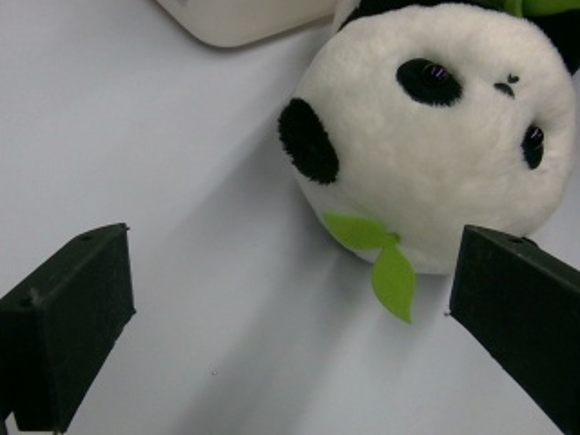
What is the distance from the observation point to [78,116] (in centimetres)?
23.1

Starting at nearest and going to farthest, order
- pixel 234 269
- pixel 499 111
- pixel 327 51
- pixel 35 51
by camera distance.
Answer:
pixel 499 111
pixel 327 51
pixel 234 269
pixel 35 51

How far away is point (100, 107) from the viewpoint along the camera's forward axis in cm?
23.9

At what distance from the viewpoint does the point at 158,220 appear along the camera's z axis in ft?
0.69

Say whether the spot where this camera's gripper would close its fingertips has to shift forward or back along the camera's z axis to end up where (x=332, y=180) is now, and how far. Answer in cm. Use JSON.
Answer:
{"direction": "forward", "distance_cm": 5.6}

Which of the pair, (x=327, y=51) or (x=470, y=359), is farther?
(x=470, y=359)

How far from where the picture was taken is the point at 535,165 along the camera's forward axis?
174mm

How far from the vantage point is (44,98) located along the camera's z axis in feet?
0.76

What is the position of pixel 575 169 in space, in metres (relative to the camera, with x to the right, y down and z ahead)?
(0.220, -0.037, 0.322)

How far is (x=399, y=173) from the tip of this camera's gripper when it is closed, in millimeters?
67

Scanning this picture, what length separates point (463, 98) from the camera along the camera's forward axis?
0.514 ft

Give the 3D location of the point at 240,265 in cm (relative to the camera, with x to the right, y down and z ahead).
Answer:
(-2.7, 2.5, 20.7)

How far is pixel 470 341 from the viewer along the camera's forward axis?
0.22 meters

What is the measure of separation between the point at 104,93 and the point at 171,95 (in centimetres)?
4.3

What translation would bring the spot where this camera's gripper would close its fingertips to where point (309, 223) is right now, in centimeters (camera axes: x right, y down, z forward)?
(1.1, -0.4, 11.9)

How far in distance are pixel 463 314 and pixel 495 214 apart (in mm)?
79

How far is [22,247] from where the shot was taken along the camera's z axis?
0.18 m

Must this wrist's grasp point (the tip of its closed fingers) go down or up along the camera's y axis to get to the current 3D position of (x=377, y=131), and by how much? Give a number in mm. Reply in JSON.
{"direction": "up", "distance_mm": 42}

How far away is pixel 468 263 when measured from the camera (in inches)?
3.89

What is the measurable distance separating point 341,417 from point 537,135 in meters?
0.15

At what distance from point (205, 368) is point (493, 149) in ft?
0.49

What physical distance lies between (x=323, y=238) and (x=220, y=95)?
0.413 feet

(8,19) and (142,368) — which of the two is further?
(8,19)

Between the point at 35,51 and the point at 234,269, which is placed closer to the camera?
the point at 234,269

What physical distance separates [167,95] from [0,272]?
0.15 meters

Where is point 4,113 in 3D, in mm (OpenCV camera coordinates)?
(-170, -62, 219)

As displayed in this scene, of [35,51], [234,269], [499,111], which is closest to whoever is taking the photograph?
[499,111]
